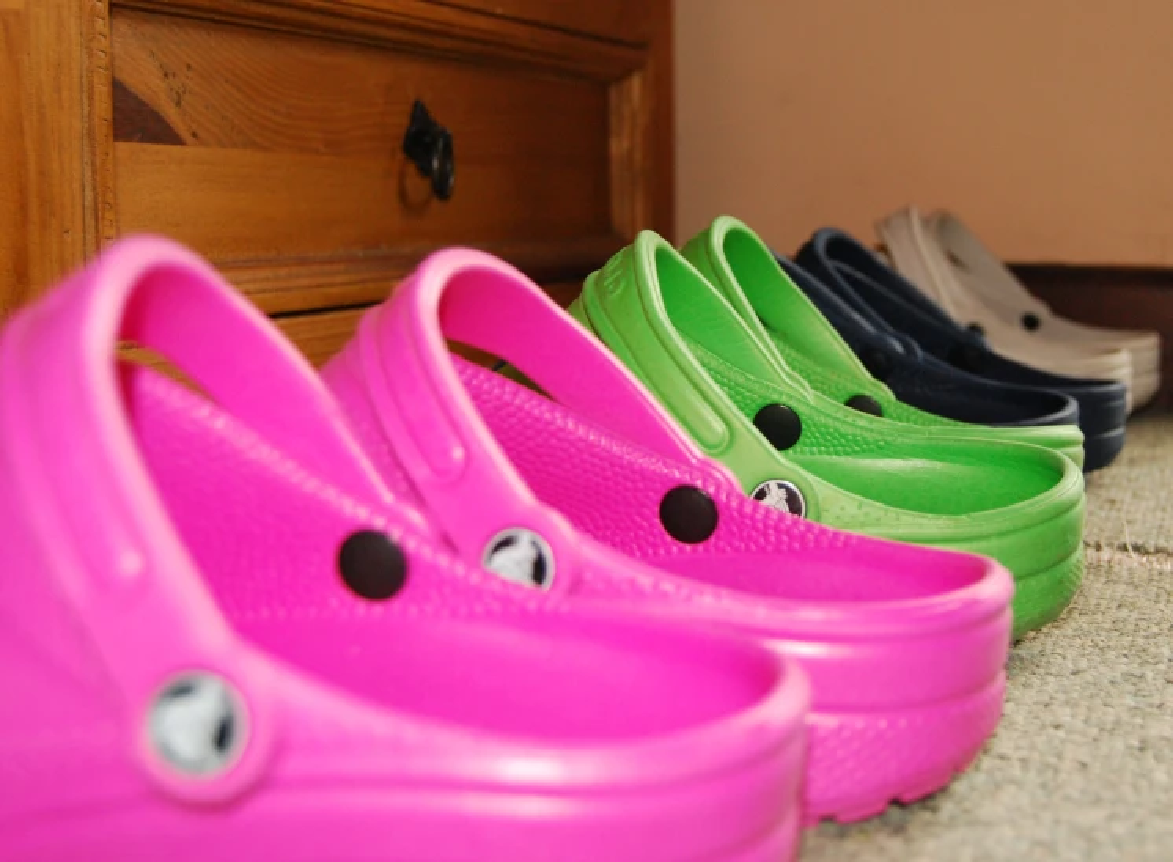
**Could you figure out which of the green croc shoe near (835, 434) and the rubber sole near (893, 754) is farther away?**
the green croc shoe

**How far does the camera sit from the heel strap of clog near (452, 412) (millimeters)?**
524 millimeters

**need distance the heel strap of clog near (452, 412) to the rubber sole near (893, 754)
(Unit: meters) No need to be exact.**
0.14 meters

